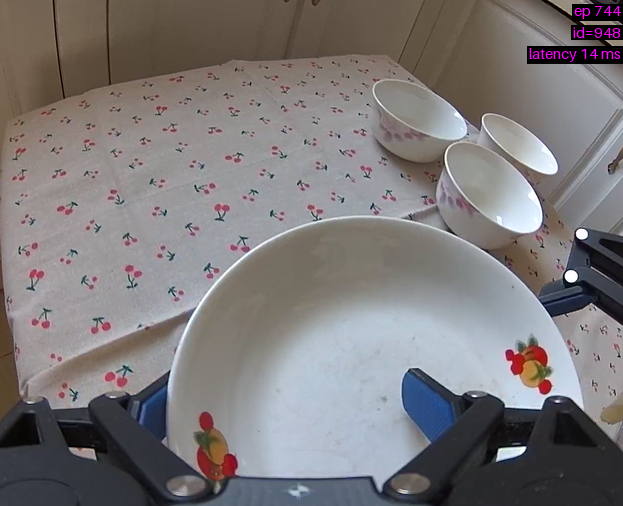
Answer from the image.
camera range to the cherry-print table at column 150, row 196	28.0 cm
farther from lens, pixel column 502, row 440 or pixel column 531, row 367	Pixel column 531, row 367
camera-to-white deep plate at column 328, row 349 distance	15.9 cm
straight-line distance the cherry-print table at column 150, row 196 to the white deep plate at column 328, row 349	20.1 cm
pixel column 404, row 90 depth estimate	39.9 cm
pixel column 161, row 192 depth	28.5 cm
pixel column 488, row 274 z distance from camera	17.4 cm
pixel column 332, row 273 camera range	16.9 cm
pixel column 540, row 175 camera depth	36.1 cm
